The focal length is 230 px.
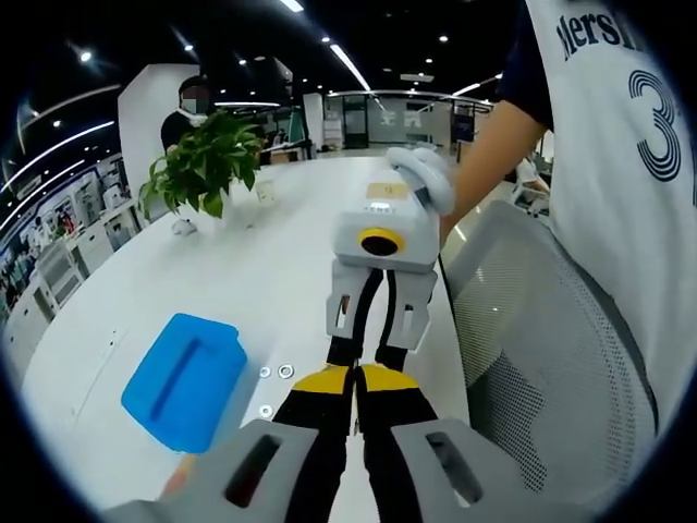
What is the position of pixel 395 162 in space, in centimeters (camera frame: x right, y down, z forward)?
(3.0, -6.8, 14.6)

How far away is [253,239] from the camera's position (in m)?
0.538

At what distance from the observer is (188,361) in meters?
0.239

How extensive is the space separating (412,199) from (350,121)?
6570 mm

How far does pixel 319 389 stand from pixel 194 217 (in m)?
0.769

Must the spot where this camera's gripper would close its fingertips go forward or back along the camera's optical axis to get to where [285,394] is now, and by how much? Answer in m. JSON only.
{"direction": "forward", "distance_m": 0.101}

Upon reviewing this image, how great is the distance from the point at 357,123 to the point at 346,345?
6552 millimetres

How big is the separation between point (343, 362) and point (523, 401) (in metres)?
0.213

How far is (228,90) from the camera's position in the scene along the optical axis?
354.1 centimetres

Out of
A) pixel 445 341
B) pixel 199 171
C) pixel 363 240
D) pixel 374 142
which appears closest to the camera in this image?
pixel 363 240

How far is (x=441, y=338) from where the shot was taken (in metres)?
0.270

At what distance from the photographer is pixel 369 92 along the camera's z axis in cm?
493.6

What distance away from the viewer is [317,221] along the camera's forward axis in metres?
0.597

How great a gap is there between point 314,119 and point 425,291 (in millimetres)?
6703

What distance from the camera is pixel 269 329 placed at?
300 mm

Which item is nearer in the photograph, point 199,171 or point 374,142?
point 199,171

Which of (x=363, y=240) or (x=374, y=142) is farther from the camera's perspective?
(x=374, y=142)

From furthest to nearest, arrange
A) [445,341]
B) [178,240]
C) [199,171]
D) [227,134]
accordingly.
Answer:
1. [178,240]
2. [227,134]
3. [199,171]
4. [445,341]

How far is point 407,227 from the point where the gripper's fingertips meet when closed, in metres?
0.083

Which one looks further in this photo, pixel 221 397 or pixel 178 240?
pixel 178 240

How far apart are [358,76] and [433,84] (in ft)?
6.403

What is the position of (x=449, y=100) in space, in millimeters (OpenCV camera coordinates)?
(2578, -4292, 4602)

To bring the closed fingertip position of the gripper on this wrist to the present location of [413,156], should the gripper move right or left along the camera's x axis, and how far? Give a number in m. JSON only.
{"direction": "right", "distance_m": 0.036}

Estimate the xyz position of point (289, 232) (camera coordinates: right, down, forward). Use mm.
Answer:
(-157, -73, 553)

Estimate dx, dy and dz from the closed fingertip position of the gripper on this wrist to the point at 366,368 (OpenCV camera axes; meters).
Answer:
(0.004, -0.003, -0.005)

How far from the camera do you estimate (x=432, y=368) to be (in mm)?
235

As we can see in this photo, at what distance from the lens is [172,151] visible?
0.472 metres
